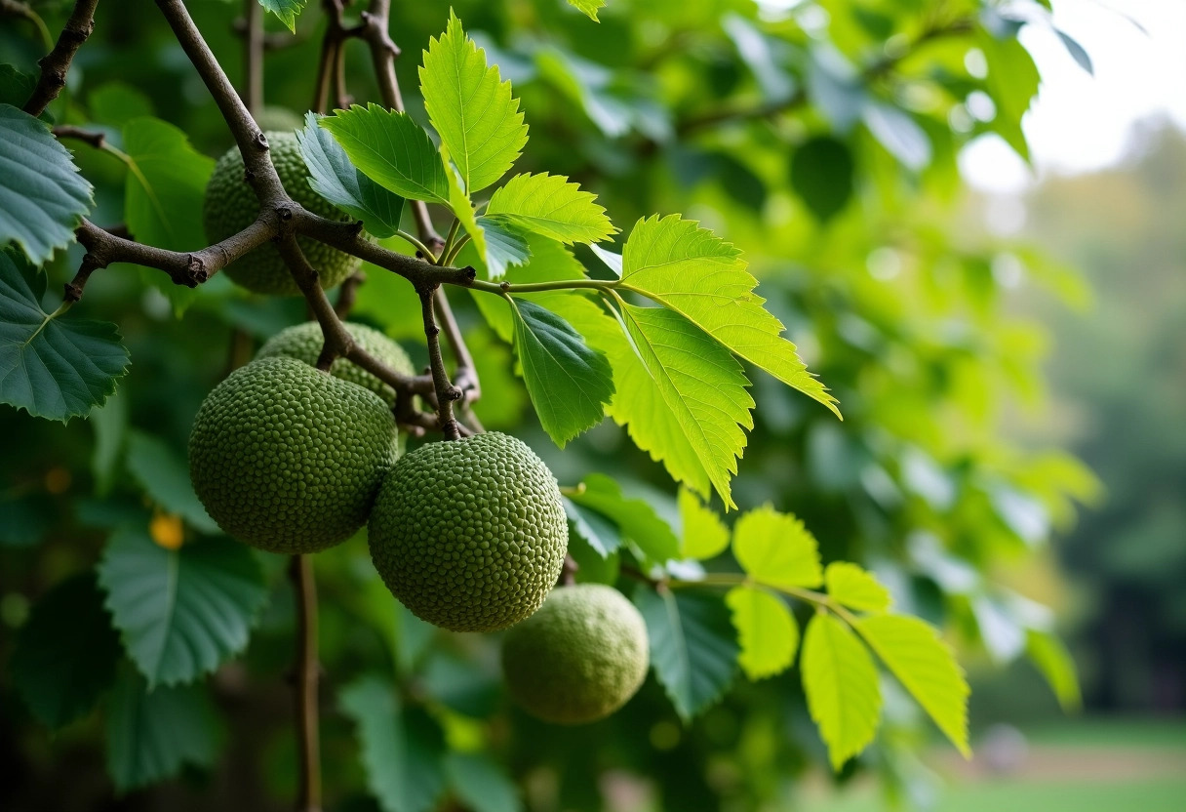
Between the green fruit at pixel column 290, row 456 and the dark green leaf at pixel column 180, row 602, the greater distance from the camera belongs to the dark green leaf.
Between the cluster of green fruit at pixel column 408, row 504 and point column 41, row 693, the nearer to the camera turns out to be the cluster of green fruit at pixel column 408, row 504.
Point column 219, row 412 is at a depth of 24.5 inches.
